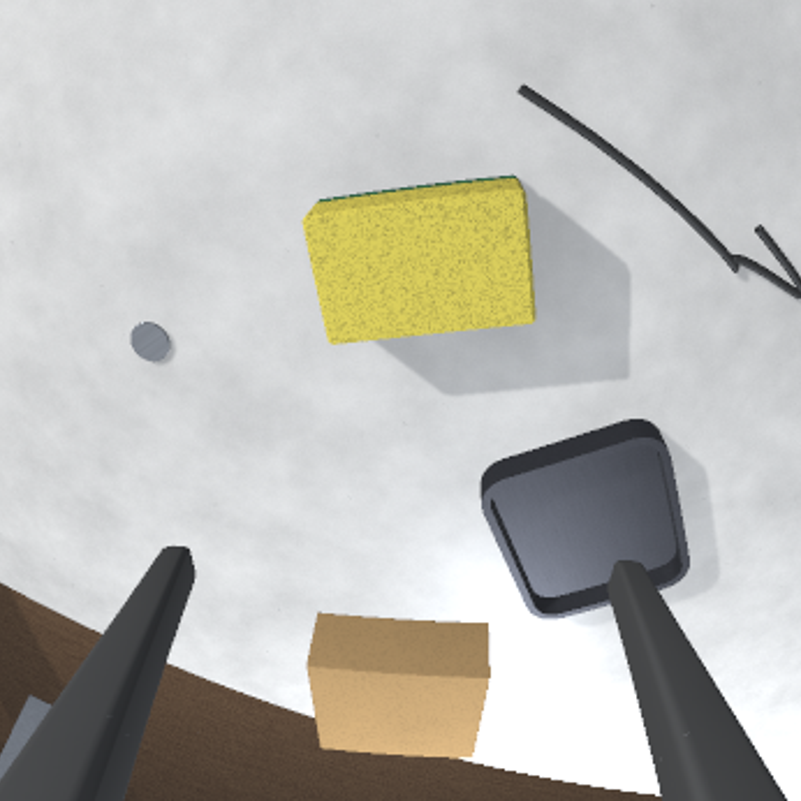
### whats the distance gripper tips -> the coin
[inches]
11 in

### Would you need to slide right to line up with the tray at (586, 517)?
yes

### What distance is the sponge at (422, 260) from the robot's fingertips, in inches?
7 in

